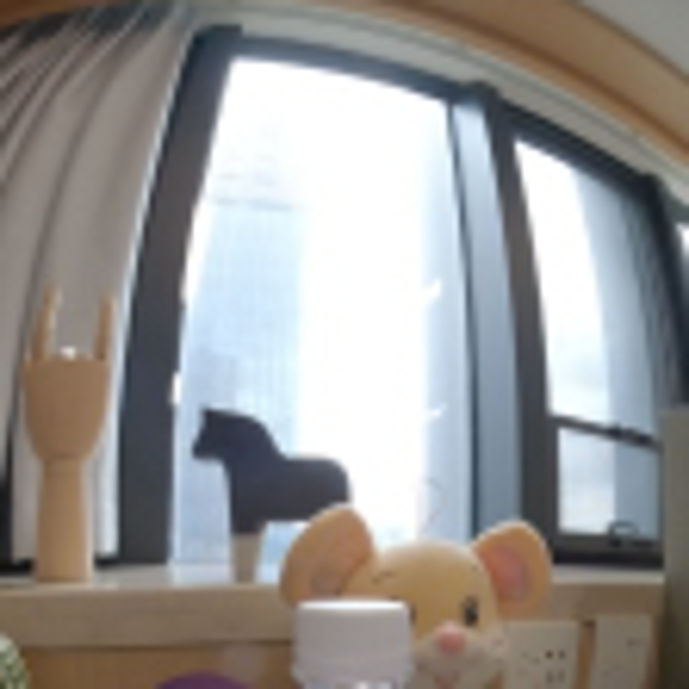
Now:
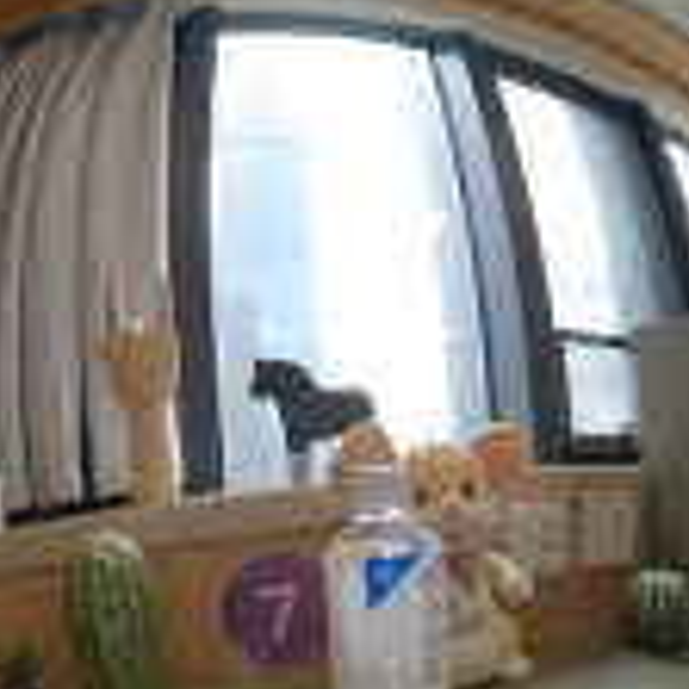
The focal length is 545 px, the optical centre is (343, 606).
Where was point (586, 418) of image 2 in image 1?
[574, 515]
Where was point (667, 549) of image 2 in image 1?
[683, 677]
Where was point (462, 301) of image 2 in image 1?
[452, 377]
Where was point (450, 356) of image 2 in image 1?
[432, 437]
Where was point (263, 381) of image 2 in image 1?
[210, 439]
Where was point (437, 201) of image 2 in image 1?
[436, 265]
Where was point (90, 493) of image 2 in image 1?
[4, 553]
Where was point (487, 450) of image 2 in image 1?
[495, 555]
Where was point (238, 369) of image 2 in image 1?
[198, 428]
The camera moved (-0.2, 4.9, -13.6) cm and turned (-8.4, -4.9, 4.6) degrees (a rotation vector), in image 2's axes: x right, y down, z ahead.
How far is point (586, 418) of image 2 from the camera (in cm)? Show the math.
In image 1: (574, 515)
Lens distortion: too large to triangulate
Estimated depth ≈ 123.2 cm
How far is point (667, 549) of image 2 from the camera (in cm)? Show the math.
In image 1: (683, 677)
Lens distortion: too large to triangulate
Estimated depth ≈ 61.1 cm
